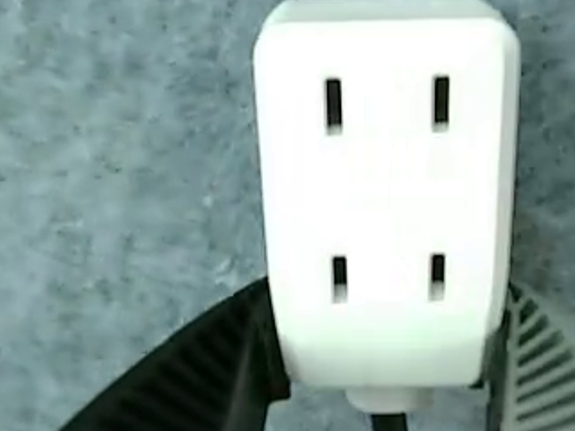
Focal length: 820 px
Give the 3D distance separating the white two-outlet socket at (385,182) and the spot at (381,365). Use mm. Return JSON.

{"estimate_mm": 29}

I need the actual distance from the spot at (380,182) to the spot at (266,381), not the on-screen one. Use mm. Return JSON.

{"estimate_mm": 35}

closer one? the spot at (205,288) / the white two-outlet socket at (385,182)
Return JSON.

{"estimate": "white two-outlet socket at (385,182)"}

